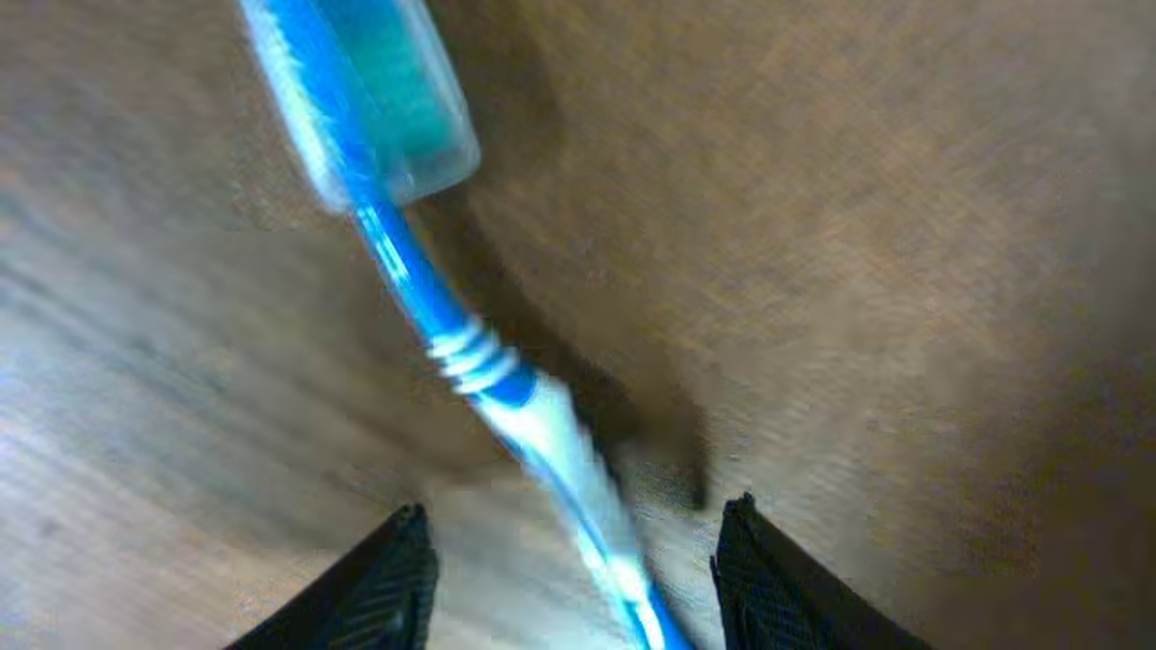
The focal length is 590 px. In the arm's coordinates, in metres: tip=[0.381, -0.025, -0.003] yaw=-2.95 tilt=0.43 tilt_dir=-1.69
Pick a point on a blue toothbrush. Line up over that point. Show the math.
Blue toothbrush: at (351, 55)
Going straight down, the gripper lands at: (573, 533)
Gap right in the picture ~ -0.033 m
Gap up in the picture ~ 0.073 m
Picture right, in the arm's axes = (cos(yaw), sin(yaw)) = (cos(-2.95), sin(-2.95)) = (-0.982, -0.190)
Picture up, in the arm's axes = (-sin(yaw), cos(yaw)) = (0.190, -0.982)
Move = gap right * picture right + gap up * picture up = -0.033 * (-0.982, -0.190) + 0.073 * (0.190, -0.982) = (0.046, -0.065) m
Target = tip + move = (0.381, -0.025) + (0.046, -0.065) = (0.427, -0.090) m
Distance to move = sqrt(0.046**2 + (-0.065)**2) = 0.080 m
Lined up before the move (within 0.02 m)? 0.080 >= 0.02, so no
